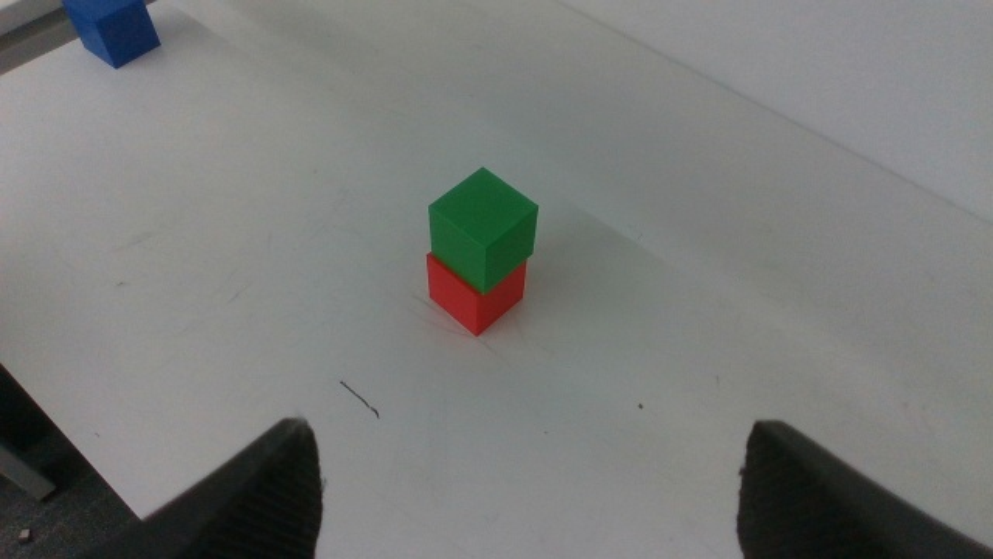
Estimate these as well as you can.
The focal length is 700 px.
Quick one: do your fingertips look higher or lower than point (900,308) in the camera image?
lower
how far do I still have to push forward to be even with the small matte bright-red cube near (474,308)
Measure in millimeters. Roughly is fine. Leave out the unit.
346
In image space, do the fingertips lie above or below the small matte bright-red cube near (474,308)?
below
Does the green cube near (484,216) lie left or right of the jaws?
left
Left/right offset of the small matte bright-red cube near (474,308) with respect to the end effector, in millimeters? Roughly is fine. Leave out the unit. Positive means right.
-24
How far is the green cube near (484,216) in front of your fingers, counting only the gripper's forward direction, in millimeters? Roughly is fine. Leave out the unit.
321
